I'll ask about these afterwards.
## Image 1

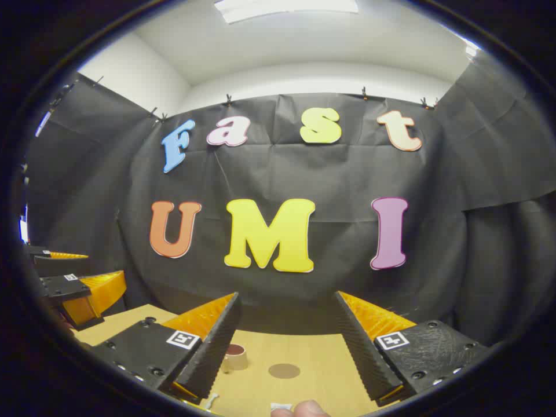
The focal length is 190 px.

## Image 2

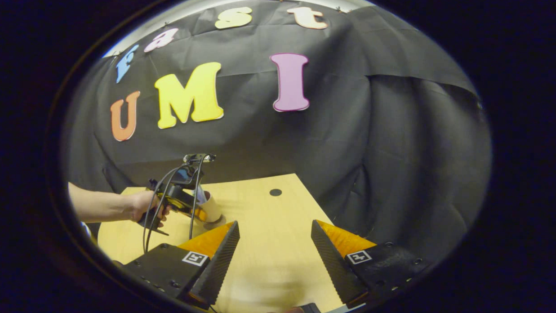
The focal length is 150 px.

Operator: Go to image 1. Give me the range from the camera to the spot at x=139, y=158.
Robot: 93.6 cm
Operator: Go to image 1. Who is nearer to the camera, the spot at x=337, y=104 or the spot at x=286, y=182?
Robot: the spot at x=286, y=182
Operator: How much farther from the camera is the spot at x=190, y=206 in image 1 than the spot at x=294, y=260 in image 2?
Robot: 54.7 cm
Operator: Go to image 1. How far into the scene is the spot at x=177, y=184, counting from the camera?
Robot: 90.2 cm
